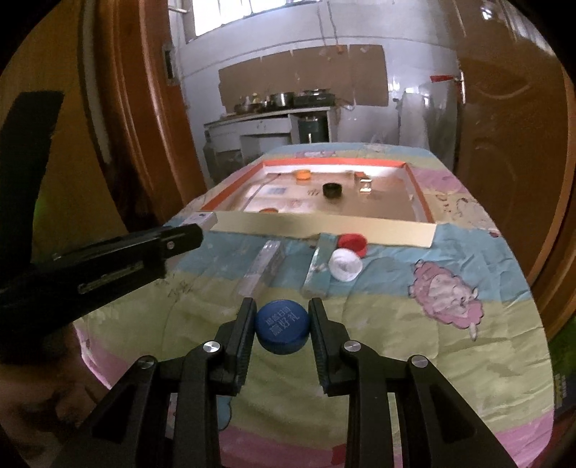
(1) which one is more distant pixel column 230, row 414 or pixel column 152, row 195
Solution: Pixel column 152, row 195
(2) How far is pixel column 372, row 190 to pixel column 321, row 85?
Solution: 204.9cm
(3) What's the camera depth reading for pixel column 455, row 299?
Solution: 15.2cm
